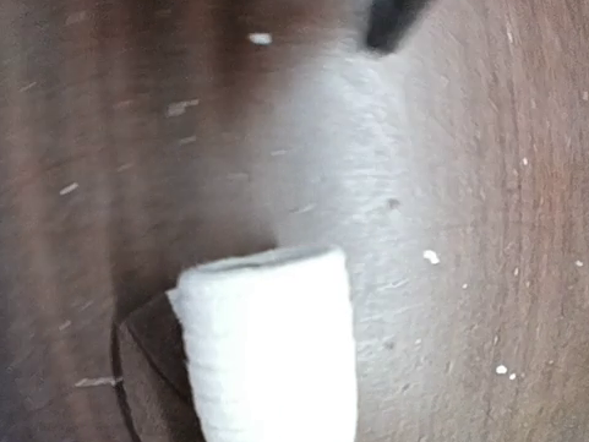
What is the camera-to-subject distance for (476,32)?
0.114 meters

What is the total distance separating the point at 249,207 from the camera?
0.313 ft

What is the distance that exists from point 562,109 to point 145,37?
5.41 inches

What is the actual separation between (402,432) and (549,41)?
145 mm

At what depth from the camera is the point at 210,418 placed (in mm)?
61

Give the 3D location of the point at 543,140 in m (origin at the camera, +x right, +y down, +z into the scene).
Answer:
(0.084, -0.029, 0.122)

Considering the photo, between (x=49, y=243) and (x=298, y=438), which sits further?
(x=49, y=243)

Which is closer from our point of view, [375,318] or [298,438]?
[298,438]

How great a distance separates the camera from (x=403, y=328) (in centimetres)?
10.7

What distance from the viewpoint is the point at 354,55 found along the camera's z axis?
102 mm

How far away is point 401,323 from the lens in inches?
4.22

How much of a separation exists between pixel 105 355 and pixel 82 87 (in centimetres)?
6.3

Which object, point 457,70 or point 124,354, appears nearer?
point 124,354

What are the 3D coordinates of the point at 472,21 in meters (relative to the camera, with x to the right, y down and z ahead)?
(0.056, -0.064, 0.113)

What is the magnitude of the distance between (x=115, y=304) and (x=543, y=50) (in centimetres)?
15.8

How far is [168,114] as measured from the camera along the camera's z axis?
9.0 cm

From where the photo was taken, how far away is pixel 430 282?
0.110 meters
